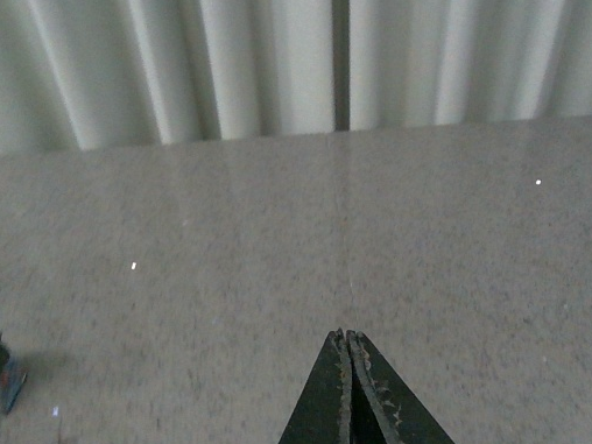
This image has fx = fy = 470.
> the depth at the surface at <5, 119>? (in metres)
About 0.629 m.
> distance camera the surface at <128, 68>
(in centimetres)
Maybe 62.5 cm.
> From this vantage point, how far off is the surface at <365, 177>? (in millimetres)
Its depth is about 532 mm.
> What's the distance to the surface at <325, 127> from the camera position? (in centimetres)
The depth is 64.4 cm.
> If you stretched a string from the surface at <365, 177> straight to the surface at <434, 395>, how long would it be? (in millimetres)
Just about 289 mm.
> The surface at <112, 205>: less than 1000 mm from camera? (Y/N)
Y.
